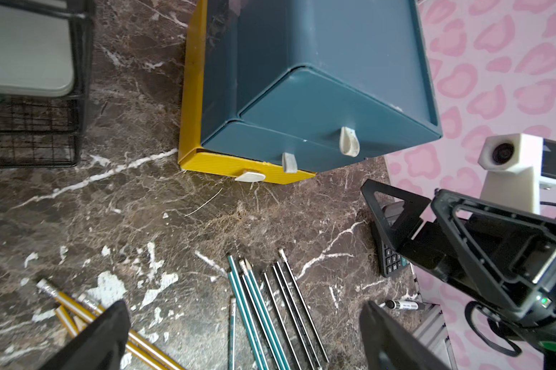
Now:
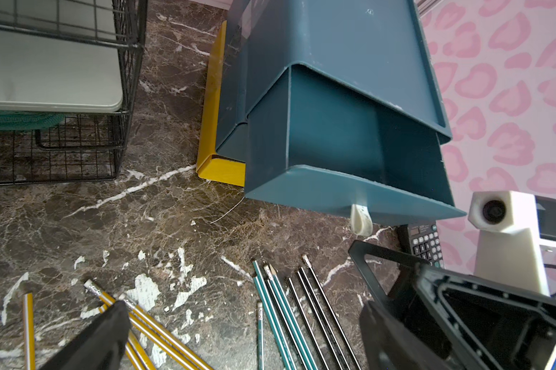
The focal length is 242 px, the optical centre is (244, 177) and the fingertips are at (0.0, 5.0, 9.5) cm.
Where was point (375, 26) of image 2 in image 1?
[376, 13]
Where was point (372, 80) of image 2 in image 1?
[370, 80]
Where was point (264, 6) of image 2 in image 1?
out of view
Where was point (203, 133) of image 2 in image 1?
[184, 121]
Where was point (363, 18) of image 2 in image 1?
[364, 4]
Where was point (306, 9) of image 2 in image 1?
out of view
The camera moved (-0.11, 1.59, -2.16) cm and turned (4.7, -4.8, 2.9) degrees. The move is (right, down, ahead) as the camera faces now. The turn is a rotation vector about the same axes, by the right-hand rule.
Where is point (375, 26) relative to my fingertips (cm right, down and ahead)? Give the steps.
In image 1: (376, 13)
Lens distortion: small
Without the rotation = (376, 13) rotated by (-4.7, 4.8, -2.9) degrees = (388, 27)
Parallax in x = 388 - 375 = 13 px
Pixels from centre = 388 - 244 = 144 px
Depth = (focal length × move right - pixels from centre × move ahead) / parallax = (242 × (-0.11) - 144 × (-2.16)) / 13 = (-26.62 - (-311.04)) / 13 = 284.42 / 13 = 21.9 cm
Right of the camera ≈ 12.1 cm
Down from the camera ≈ -12.9 cm
Offset = (right, down, depth) - fingertips = (12.1, -12.9, 21.9) - (0.0, 5.0, 9.5) = (12.1, -17.9, 12.4) cm
Between the fingers? no
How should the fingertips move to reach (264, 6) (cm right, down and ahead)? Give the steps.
In image 1: out of view, so can't triangulate
Depth by eye ≈ 21.5 cm
Right of the camera ≈ 1.8 cm
Down from the camera ≈ -14.3 cm
Offset = (right, down, depth) - fingertips = (1.8, -14.3, 21.5) - (0.0, 5.0, 9.5) = (1.8, -19.3, 12.0) cm
Between the fingers? no
